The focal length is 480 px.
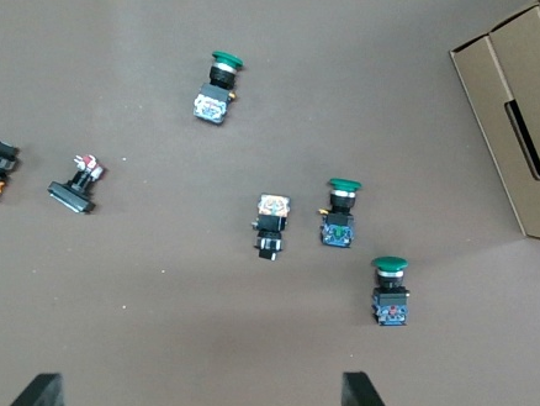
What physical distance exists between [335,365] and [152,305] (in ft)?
0.788

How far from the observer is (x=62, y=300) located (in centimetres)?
57.5

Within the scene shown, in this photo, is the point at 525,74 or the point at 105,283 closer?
the point at 525,74

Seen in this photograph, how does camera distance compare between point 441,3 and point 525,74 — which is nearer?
point 525,74

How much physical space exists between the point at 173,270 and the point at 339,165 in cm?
23.8

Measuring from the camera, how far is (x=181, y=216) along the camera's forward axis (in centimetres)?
57.6

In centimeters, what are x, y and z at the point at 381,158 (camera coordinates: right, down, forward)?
(13.2, -5.2, 58.1)

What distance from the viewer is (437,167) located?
1.917 ft

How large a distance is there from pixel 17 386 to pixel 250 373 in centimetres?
30.0

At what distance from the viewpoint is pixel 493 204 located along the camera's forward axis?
589mm

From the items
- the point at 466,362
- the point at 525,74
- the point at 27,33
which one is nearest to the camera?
the point at 525,74

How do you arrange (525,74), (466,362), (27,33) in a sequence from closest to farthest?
(525,74) < (27,33) < (466,362)

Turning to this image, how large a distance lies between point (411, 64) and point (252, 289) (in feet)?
1.072

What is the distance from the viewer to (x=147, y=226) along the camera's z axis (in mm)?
575

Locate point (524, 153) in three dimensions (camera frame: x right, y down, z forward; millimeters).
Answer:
(266, -51, 520)

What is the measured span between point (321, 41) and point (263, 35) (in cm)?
6.8

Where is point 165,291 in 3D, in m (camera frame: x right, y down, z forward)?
(-0.129, 0.110, 0.580)

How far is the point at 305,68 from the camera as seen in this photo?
572 millimetres

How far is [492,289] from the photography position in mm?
595

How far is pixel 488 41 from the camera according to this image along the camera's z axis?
19.65 inches

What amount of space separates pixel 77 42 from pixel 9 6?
9.3 cm

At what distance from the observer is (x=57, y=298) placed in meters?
0.575

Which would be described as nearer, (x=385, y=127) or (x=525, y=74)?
(x=525, y=74)
